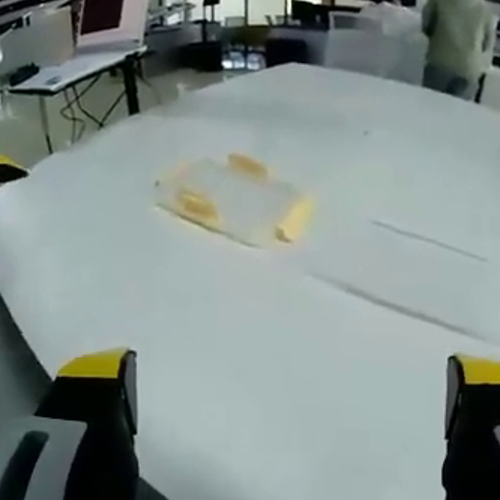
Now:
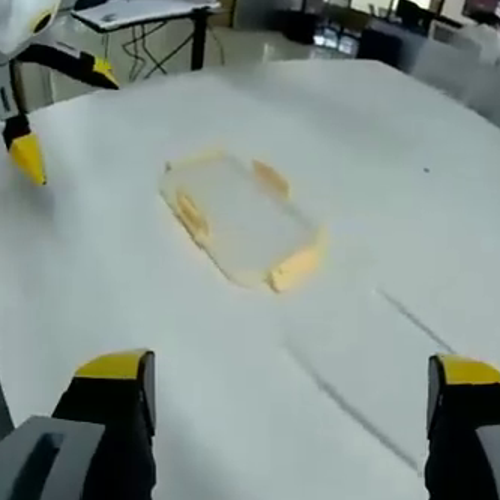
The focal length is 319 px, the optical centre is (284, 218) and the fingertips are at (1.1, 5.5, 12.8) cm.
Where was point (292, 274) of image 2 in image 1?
[295, 226]
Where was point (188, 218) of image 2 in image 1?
[194, 212]
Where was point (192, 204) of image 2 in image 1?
[197, 197]
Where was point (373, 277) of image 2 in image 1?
[360, 213]
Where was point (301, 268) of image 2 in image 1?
[300, 220]
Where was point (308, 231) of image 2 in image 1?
[294, 195]
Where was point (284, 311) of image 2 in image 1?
[300, 253]
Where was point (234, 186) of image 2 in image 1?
[221, 180]
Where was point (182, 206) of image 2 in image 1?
[186, 203]
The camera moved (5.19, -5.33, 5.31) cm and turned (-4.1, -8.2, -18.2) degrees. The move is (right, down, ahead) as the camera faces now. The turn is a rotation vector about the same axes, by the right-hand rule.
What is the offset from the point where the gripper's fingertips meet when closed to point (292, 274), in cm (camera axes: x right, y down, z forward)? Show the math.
Match in image 1: (295, 226)
Lens distortion: small
Corrected for the turn = (295, 226) rotated by (4.1, 8.2, 18.2) degrees = (341, 214)
Disparity in y = 214 - 274 = -60 px
Pixels from centre = 214 - 218 = -4 px
Depth = (focal length · move down - pixels from centre · move ahead) / disparity = (319 · (-5.33) - (-4) · 5.31) / (-60) = (-1700.27 - (-21.24)) / (-60) = -1679.03 / (-60) = 28.0 cm
Right of the camera = (x - centre x) · depth / focal length = (292 - 284) · 28.0 / 319 = 0.7 cm
Down from the camera = (y - centre y) · depth / focal length = (274 - 218) · 28.0 / 319 = 4.9 cm
Offset = (right, down, depth) - fingertips = (0.7, 4.9, 28.0) - (1.1, 5.5, 12.8) = (-0.4, -0.6, 15.2) cm
Between the fingers? no
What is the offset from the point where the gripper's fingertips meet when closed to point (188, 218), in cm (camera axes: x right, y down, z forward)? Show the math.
Match in image 1: (194, 212)
Lens distortion: small
Corrected for the turn = (194, 212) rotated by (4.1, 8.2, 18.2) degrees = (250, 170)
Disparity in x = 250 - 188 = 62 px
Pixels from centre = 250 - 284 = -34 px
Depth = (focal length · move right - pixels from centre · move ahead) / disparity = (319 · 5.19 - (-34) · 5.31) / 62 = (1655.61 - (-180.54)) / 62 = 1836.15 / 62 = 29.6 cm
Right of the camera ≈ -9.2 cm
Down from the camera ≈ 0.0 cm
Offset = (right, down, depth) - fingertips = (-9.2, 0.0, 29.6) - (1.1, 5.5, 12.8) = (-10.3, -5.5, 16.8) cm
Between the fingers? no
